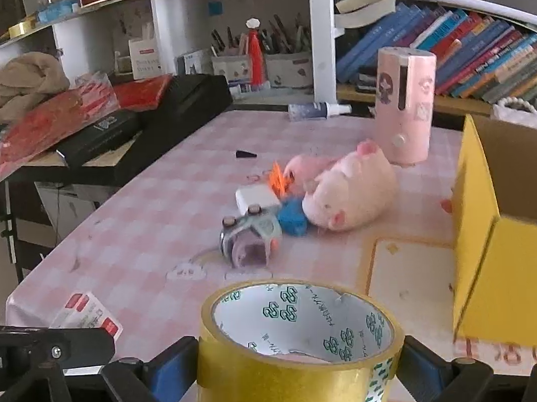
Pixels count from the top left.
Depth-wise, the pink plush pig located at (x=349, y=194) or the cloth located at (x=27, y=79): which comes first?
The pink plush pig is the nearer one.
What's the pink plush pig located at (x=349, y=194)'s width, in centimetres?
roughly 7.1 centimetres
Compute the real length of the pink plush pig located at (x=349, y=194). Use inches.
It comes to about 4.1 inches.
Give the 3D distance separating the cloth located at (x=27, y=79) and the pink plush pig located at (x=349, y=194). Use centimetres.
I get 106.9 centimetres.
